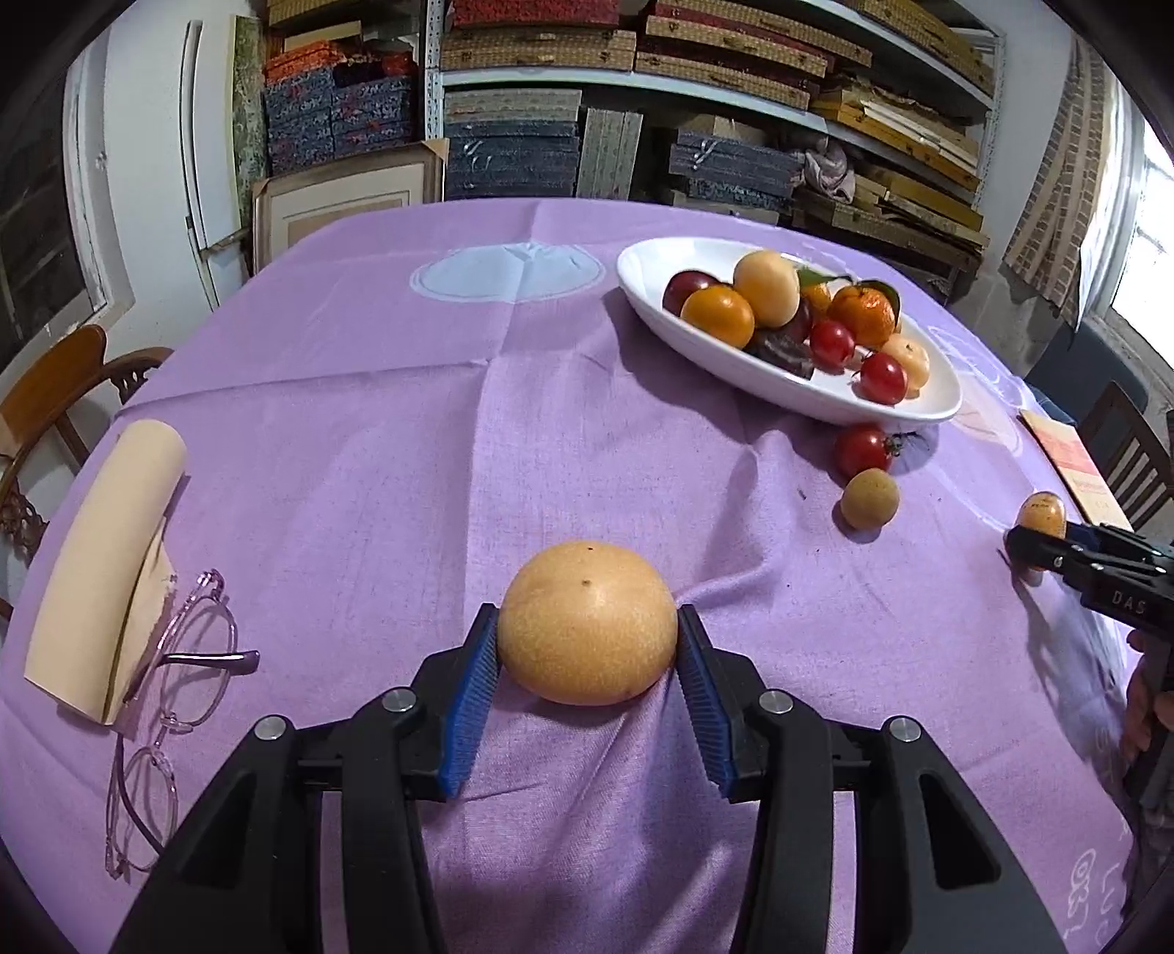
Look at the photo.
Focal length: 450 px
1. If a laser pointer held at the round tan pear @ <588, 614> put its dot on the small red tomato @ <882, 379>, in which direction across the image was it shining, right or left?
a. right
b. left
a
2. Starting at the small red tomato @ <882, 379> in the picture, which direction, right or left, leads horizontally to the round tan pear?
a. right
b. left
b
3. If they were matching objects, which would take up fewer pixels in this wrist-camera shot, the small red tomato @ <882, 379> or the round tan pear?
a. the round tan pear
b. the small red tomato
b
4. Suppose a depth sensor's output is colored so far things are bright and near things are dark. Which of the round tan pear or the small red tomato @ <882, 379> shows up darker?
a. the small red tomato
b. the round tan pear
b
